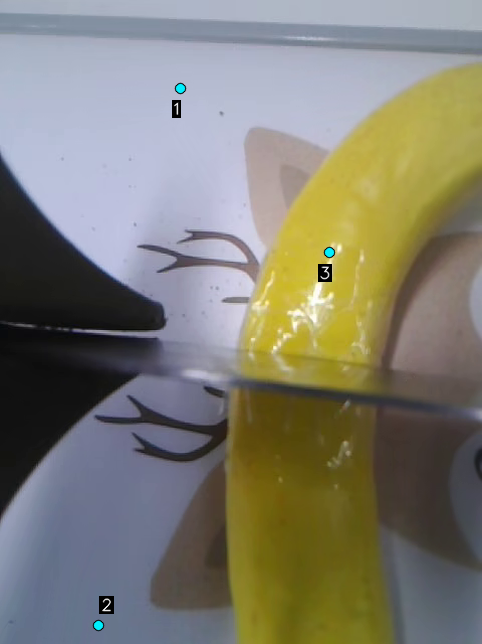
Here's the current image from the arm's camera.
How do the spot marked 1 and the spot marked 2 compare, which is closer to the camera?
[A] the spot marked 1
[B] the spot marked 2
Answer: B
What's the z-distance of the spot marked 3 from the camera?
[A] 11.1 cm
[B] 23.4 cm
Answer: A
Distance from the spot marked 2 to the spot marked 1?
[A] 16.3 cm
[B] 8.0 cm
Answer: A
